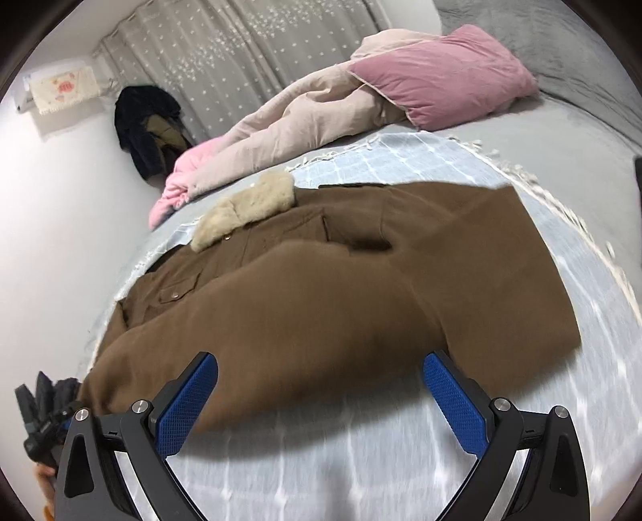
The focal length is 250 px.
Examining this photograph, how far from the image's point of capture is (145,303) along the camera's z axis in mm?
470

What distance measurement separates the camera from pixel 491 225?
20.5 cm

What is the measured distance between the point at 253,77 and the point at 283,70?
258mm

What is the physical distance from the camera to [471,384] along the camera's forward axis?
0.078 metres

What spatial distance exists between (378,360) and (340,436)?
99mm

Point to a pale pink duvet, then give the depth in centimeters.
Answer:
[305,120], 66.0 centimeters

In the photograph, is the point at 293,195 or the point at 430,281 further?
the point at 293,195

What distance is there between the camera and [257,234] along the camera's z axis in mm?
436

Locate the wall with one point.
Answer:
(74, 200)

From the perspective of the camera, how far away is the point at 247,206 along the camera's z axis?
47.6 cm

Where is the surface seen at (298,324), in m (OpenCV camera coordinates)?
(-0.018, 0.035, 0.189)

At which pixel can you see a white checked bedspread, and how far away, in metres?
(361, 473), 0.168 metres

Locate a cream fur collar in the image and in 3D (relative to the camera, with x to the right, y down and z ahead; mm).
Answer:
[245,210], at (-157, -137, 476)

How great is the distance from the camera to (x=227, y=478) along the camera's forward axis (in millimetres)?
197

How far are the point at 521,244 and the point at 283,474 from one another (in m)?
0.325

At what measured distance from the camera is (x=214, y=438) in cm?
23.8

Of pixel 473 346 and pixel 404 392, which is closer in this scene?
pixel 473 346

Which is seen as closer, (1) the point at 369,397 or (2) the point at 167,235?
(1) the point at 369,397

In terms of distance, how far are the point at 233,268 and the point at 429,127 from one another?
0.575 m

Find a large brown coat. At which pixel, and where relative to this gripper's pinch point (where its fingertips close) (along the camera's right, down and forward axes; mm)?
[321,313], offset (-2, -10, 56)

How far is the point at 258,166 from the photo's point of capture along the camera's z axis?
30.28 inches

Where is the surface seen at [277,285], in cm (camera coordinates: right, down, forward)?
(-3.8, 0.6, 21.2)
